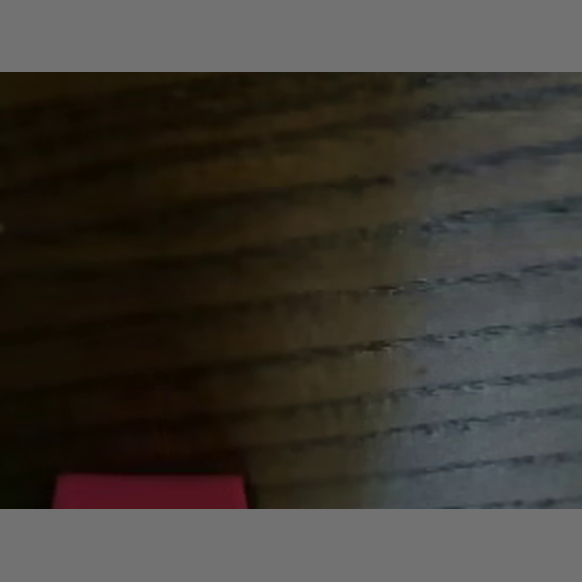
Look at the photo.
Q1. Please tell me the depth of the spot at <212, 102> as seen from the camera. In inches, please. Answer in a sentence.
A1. Relative to the camera, the spot at <212, 102> sits at a depth of 3.1 inches.

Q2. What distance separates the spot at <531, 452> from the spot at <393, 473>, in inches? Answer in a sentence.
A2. The spot at <531, 452> and the spot at <393, 473> sit about 0.7 inches from each other.

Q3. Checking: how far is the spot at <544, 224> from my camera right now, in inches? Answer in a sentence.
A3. The spot at <544, 224> lies at roughly 3.6 inches from the camera.

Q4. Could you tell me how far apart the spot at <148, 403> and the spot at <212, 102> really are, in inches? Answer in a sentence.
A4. The vector from the spot at <148, 403> to the spot at <212, 102> has a length of 1.5 inches.

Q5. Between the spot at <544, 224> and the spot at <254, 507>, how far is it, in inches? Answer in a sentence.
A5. The spot at <254, 507> and the spot at <544, 224> sit about 2.1 inches from each other.

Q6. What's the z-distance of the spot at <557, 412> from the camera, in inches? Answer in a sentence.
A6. The camera depth at the spot at <557, 412> is 4.0 inches.

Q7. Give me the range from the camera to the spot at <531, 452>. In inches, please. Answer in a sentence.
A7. The spot at <531, 452> appears at a camera distance of 4.0 inches.

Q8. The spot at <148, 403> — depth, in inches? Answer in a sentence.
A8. The camera's distance to the spot at <148, 403> comes out to 3.5 inches.

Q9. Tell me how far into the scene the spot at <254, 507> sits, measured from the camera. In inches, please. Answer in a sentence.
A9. In camera coordinates, the spot at <254, 507> has a depth of 3.9 inches.

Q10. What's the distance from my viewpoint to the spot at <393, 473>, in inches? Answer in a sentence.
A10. The camera sees the spot at <393, 473> at a depth of 3.9 inches.

